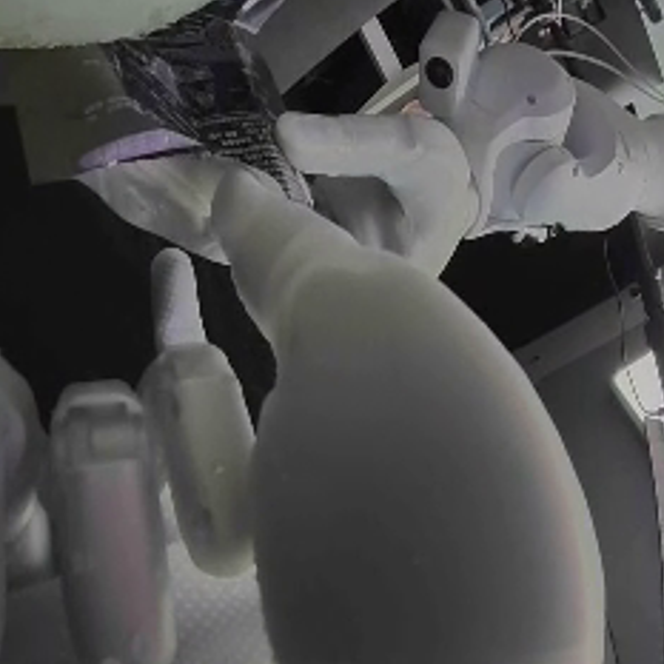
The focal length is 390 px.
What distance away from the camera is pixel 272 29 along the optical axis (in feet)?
1.355

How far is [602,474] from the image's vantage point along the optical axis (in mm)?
1601

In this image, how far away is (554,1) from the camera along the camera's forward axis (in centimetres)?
58.3

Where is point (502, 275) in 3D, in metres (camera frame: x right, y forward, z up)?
(1.258, 2.685, 0.332)

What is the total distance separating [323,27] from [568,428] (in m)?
2.139

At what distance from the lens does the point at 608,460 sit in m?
1.629

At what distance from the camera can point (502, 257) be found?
2647 millimetres

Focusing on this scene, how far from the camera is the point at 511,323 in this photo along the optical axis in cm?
278.2

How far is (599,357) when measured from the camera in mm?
2184

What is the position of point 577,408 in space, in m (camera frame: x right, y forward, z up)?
(1.449, 2.020, -0.345)

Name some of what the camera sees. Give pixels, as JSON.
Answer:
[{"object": "small dark printed packet", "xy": [189, 123]}]

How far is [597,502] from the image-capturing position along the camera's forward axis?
151.2cm
